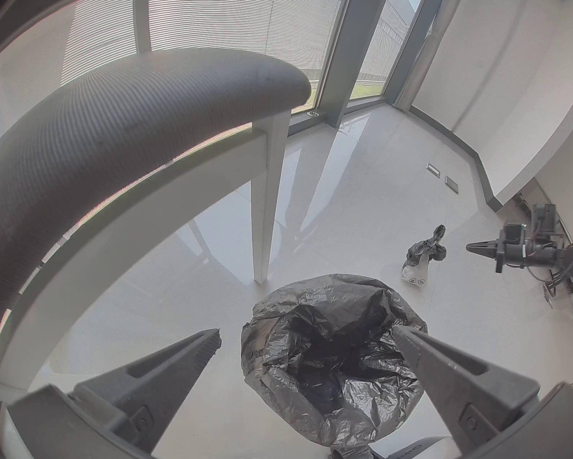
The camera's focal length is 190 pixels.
**please estimate depth for the spot at (185, 132)
Report lengths in millimetres. Tell me briefly.**
The depth is 70 millimetres.

**Please report the distance between the lens and the spot at (312, 291). Report lengths in millimetres. Tell me briefly.**
Around 222 millimetres.

**In this picture, how far from the camera is the spot at (438, 257)? Report lengths in millimetres. Tell me briefly.**
It's roughly 443 millimetres from the lens.

**Find the distance between the spot at (446, 221) and the camera. Report lengths in millimetres. Tell me briefly.**
That's 756 millimetres.

